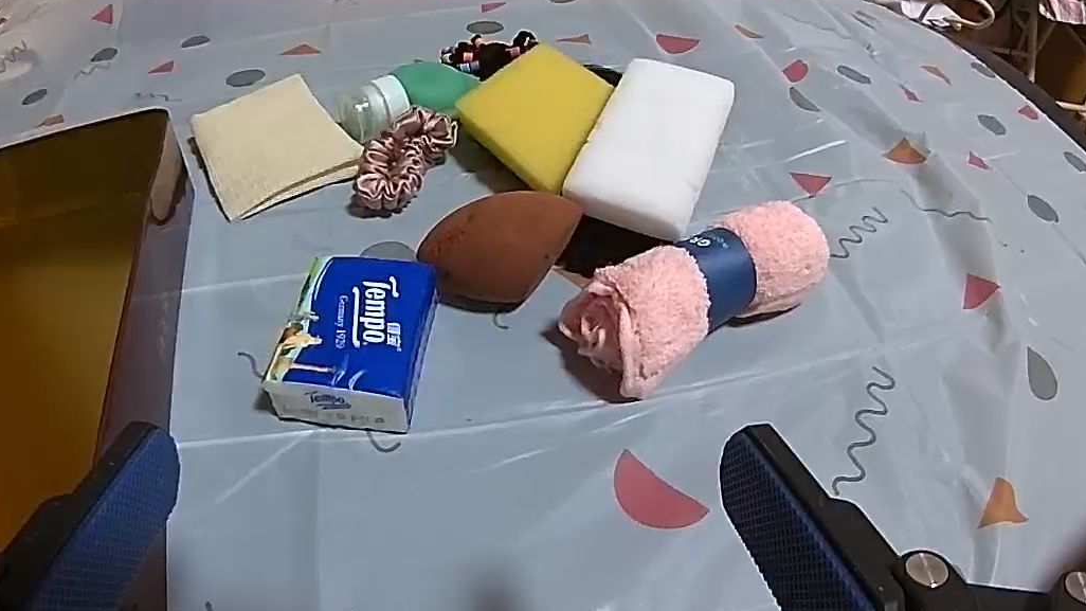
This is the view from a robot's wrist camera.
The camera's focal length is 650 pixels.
I'd like the distance from the camera to the yellow sponge seen at (532,114). Answer in inches. A rough figure will do. 14
I'm about to grab the blue Tempo tissue pack seen at (356,335). How wide is it, in inches? A rough figure will do. 2
How far is the pink towel seen at (644,310) from the blue Tempo tissue pack seen at (356,335), in inches? A rough figure will do. 4
